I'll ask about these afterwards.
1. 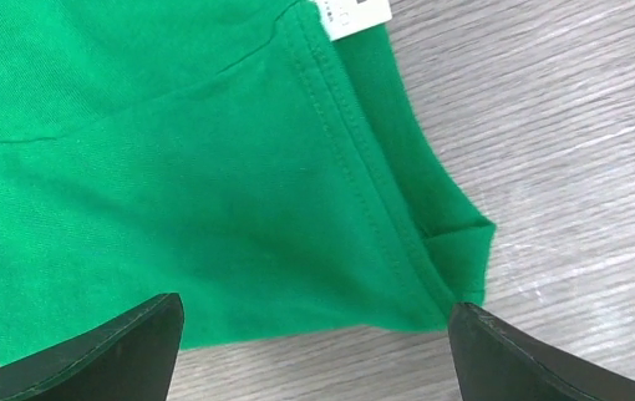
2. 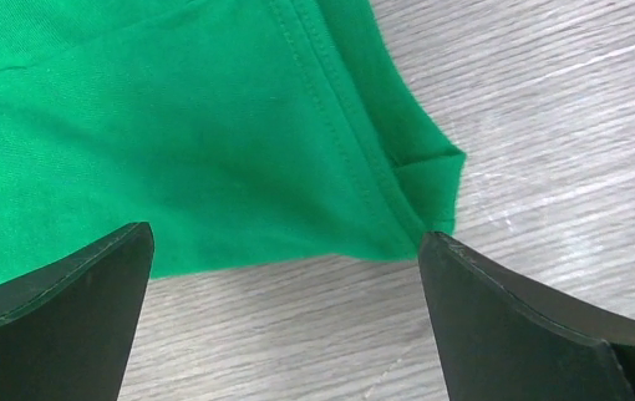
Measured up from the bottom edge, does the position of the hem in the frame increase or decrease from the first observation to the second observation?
increase
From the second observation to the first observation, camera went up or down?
up
